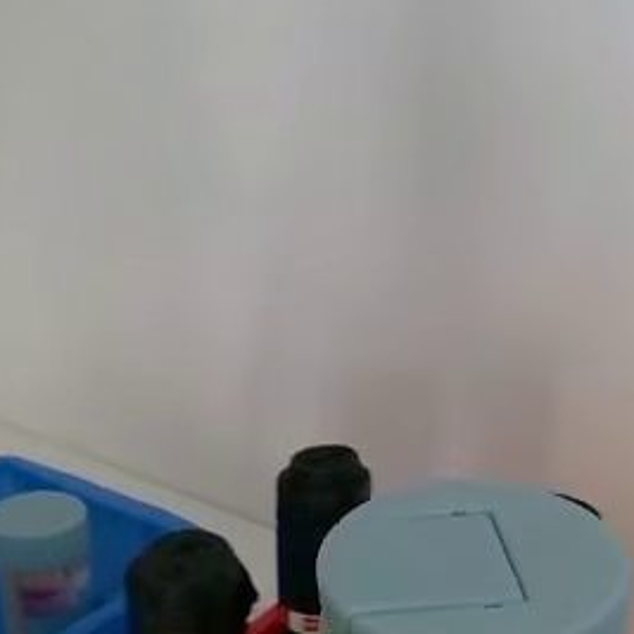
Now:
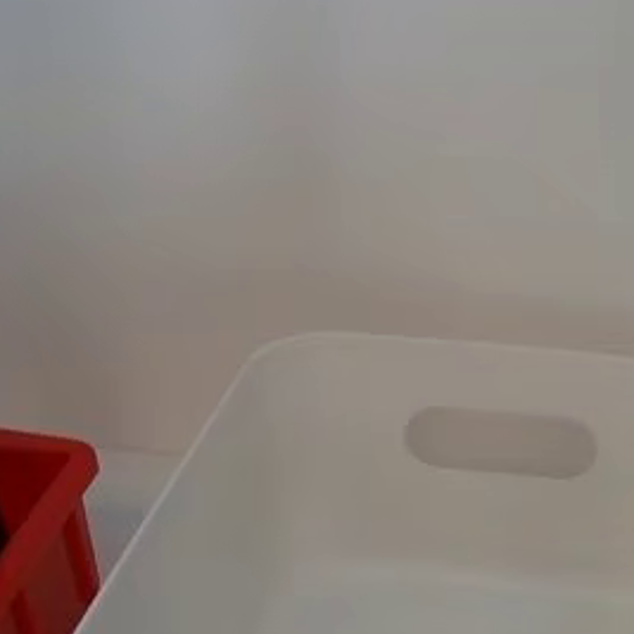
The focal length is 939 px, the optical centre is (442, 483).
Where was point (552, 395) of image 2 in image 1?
out of view
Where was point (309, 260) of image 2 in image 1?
out of view
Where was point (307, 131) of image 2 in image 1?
out of view
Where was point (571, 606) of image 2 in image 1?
out of view
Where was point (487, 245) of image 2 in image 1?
out of view
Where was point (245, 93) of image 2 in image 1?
out of view
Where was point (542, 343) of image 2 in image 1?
out of view
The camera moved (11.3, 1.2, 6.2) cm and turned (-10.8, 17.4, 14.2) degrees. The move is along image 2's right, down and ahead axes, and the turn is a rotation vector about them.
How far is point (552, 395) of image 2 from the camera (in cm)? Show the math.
In image 1: out of view, so can't triangulate
Estimated depth ~ 37.2 cm
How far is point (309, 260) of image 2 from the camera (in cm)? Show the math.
In image 1: out of view, so can't triangulate
Estimated depth ~ 42.3 cm
